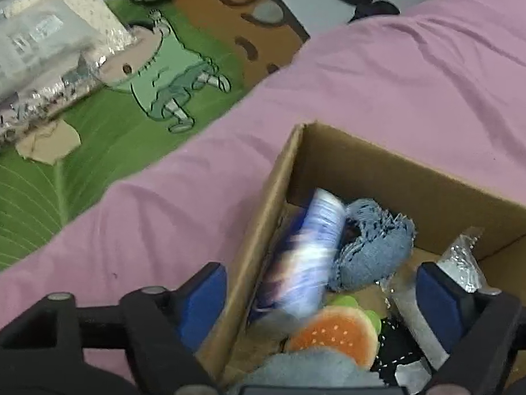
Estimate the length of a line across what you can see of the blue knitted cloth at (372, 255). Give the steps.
True size: about 4.7 cm
Opposite edges: (367, 286), (382, 207)
Size in the image = sqrt((382 - 367)^2 + (286 - 207)^2) = 80 px
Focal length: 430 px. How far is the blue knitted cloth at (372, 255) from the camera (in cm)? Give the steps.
Distance = focal length * true size / size in the image = 430 * 4.7 / 80 = 25.3 cm
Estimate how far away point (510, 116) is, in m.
0.36
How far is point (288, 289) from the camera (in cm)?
19.4
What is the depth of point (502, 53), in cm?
40.4
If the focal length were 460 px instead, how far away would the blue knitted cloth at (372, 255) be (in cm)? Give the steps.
Distance = focal length * true size / size in the image = 460 * 4.7 / 80 = 27.0 cm
